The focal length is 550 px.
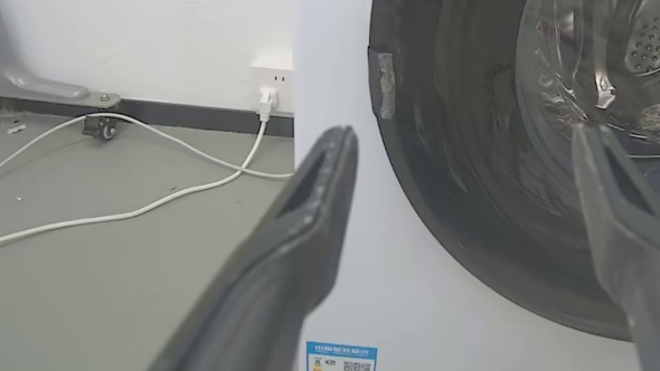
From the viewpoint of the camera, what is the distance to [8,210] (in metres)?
1.07

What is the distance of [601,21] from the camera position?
0.35 metres

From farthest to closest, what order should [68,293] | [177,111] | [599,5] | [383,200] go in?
1. [177,111]
2. [68,293]
3. [383,200]
4. [599,5]

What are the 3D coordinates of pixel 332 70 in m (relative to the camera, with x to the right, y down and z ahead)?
(0.001, -0.081, 0.395)

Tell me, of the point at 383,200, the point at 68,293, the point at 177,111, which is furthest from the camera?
the point at 177,111

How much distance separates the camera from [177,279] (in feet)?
2.98

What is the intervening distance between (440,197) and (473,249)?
57mm

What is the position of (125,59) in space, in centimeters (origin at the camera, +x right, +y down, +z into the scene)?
(-40.1, -25.8, 121.3)

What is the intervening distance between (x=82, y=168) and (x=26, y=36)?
29.6 cm

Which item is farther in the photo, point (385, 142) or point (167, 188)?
point (167, 188)

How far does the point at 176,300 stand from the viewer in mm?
871

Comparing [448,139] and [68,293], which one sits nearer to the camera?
[448,139]

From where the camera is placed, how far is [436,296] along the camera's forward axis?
0.52 m

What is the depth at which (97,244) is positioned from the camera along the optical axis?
0.99 metres

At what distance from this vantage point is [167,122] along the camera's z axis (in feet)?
4.19

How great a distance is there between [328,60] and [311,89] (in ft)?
0.09

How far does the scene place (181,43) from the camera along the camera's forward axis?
1.16 m

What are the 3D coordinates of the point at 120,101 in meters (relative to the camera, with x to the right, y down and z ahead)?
(-0.423, -0.181, 1.264)

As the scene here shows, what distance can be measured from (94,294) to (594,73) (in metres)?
0.76

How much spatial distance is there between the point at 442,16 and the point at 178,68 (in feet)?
3.15

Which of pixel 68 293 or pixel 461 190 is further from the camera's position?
pixel 68 293

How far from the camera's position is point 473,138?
381mm

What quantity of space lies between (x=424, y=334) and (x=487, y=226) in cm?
18.2
